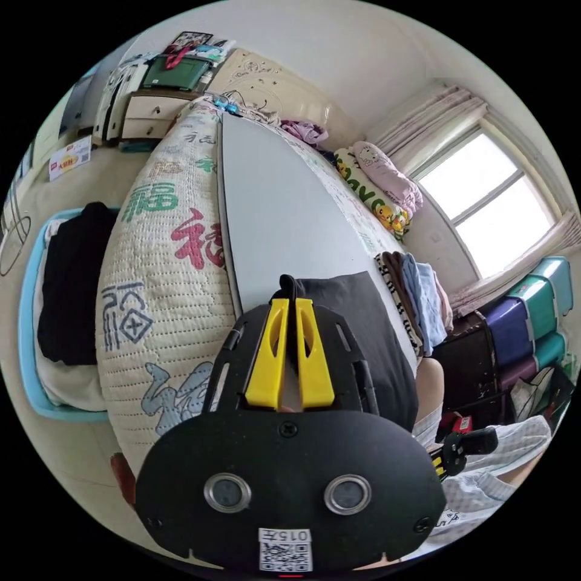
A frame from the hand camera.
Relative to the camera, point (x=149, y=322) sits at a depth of 12cm.
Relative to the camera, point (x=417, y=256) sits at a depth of 141cm.
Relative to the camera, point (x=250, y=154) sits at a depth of 40cm.
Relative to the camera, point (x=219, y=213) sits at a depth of 23cm.
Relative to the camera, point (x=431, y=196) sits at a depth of 130cm.
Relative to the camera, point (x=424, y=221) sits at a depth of 130cm.
